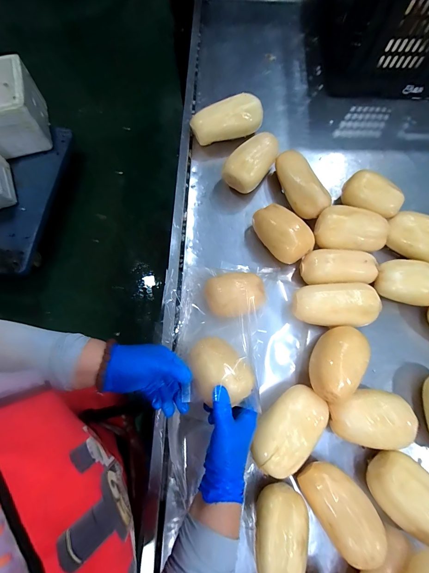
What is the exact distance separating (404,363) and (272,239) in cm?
33.7

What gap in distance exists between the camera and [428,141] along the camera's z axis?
65.3cm

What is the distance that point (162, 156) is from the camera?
5.308 feet

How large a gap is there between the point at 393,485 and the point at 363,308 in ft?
0.85

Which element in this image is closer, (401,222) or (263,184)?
(401,222)

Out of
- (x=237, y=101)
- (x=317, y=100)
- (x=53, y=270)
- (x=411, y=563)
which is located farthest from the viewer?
(x=53, y=270)

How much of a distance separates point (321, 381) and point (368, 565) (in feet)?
0.76

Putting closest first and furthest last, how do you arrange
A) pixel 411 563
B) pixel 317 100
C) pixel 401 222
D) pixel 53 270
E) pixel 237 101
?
pixel 411 563, pixel 401 222, pixel 237 101, pixel 317 100, pixel 53 270

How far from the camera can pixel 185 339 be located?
0.48 meters

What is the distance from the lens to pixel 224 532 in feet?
1.00

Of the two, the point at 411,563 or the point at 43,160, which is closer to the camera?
the point at 411,563

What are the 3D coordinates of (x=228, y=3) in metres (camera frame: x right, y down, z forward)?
(0.041, -0.823, 0.787)

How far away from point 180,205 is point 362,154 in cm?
44.6

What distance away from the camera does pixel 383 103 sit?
689 millimetres

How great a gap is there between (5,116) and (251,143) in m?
1.25

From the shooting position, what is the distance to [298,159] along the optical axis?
55.1 cm

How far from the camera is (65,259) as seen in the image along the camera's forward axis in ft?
4.48

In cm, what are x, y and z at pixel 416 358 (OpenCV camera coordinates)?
(38.1, 13.4, 50.8)

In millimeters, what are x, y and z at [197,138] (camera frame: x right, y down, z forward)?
(-39, -338, 616)

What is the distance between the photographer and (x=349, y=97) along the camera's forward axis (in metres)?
0.69

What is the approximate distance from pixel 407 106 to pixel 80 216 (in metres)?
1.39

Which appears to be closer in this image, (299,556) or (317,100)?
(299,556)

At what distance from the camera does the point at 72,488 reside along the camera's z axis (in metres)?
0.22
